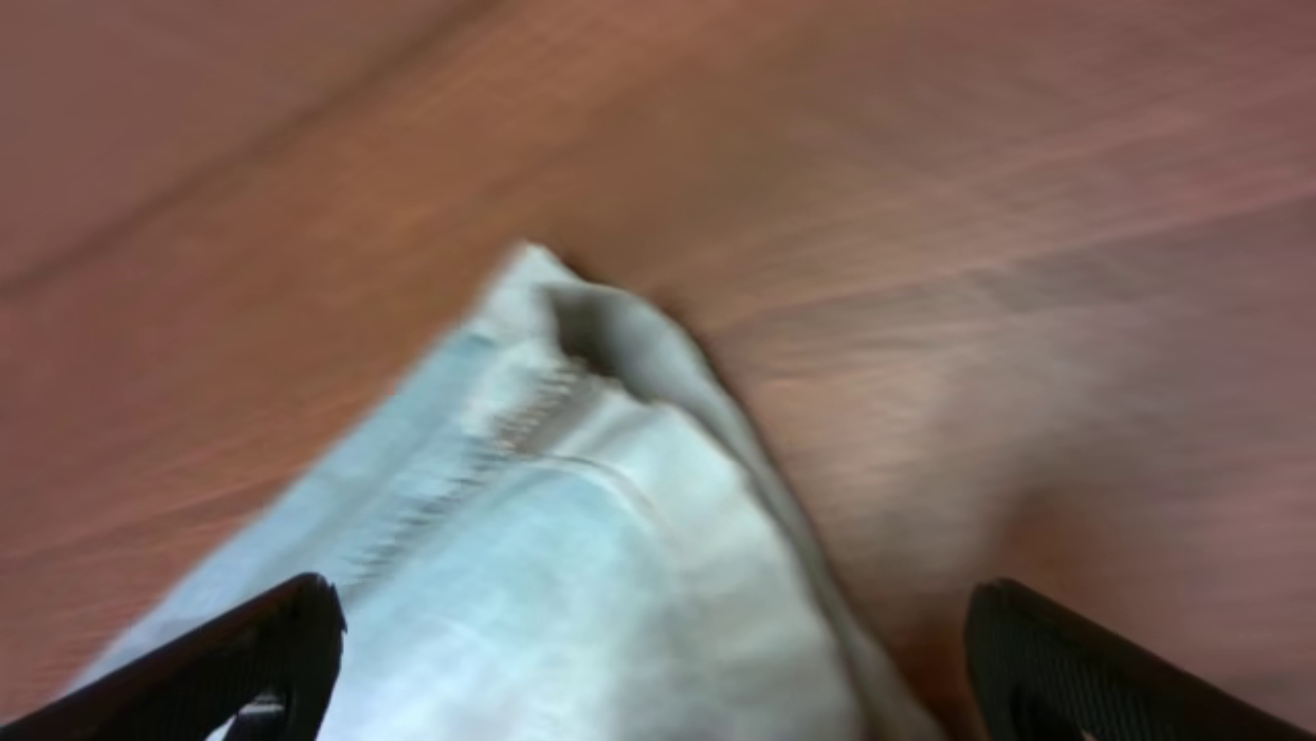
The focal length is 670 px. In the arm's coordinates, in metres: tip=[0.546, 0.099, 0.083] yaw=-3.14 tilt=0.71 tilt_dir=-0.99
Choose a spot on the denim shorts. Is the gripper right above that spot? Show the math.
Denim shorts: at (545, 521)
Going straight down, the gripper lands at: (796, 547)
Error right in the picture ≈ -0.077 m
Error up in the picture ≈ 0.003 m
Picture right, in the arm's axes = (cos(yaw), sin(yaw)) = (cos(-3.14), sin(-3.14)) = (-1.000, -0.002)
Picture up, in the arm's axes = (-sin(yaw), cos(yaw)) = (0.002, -1.000)
Move = error right × picture right + error up × picture up = -0.077 × (-1.000, -0.002) + 0.003 × (0.002, -1.000) = (0.077, -0.003) m
New position = tip + move = (0.546, 0.099) + (0.077, -0.003) = (0.623, 0.096) m
Length of the move = √(0.077² + (-0.003)²) = 0.077 m
Lined up (within 0.02 m)? 0.077 ≥ 0.02, so no
